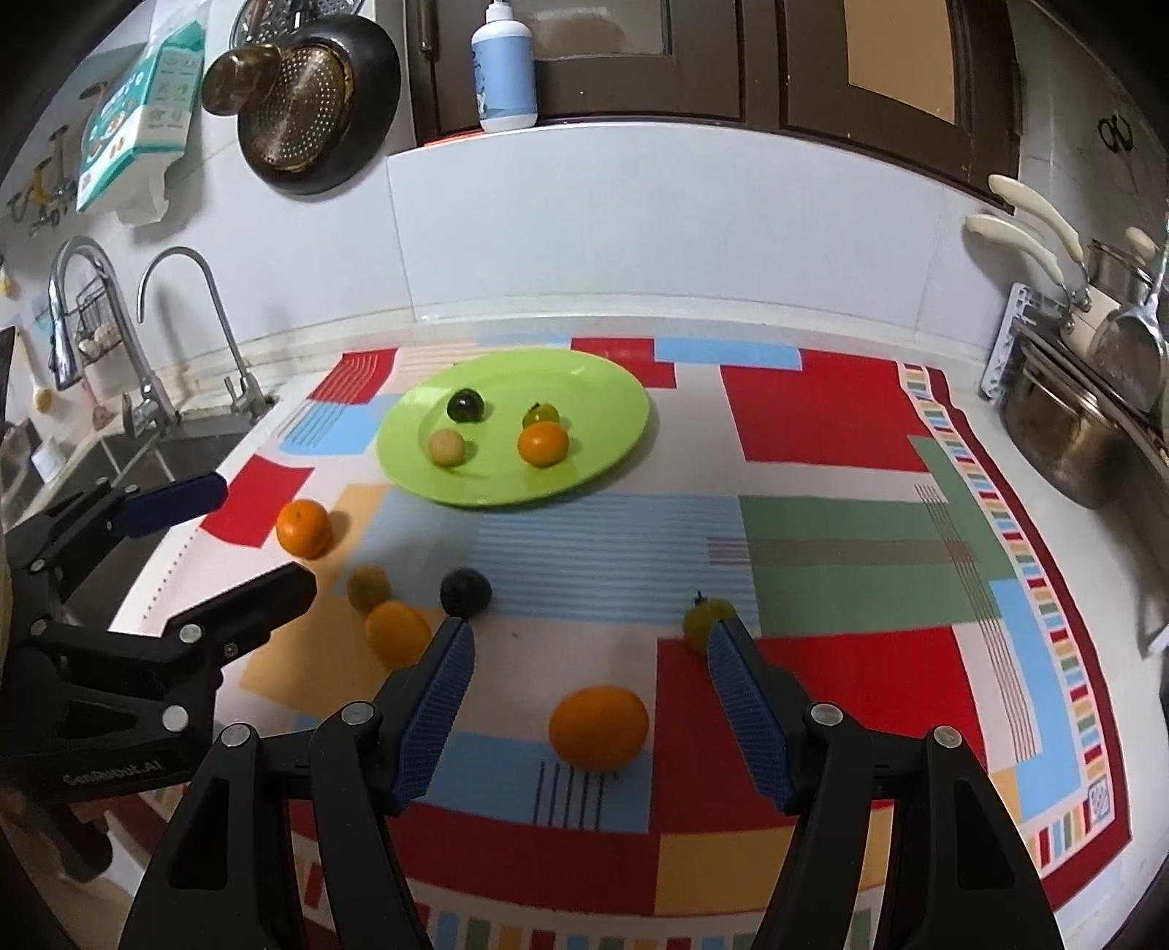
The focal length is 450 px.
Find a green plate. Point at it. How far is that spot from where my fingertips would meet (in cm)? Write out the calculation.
Where the fingertips would meet: at (595, 626), depth ≈ 12.9 cm
Green plate: at (607, 395), depth ≈ 36.5 cm
Forward = object depth - fingertip depth = 36.5 - 12.9 = 23.6 cm
Right of the fingertips ≈ 1.2 cm
Down from the fingertips ≈ -12.5 cm
Straight-line distance = √(forward² + right² + down²) = √(23.6² + 1.2² + (-12.5)²) = 26.7 cm
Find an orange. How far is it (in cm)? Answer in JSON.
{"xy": [600, 728], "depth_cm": 15.3}
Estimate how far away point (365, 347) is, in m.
0.472
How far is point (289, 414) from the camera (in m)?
0.385
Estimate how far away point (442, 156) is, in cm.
32.9
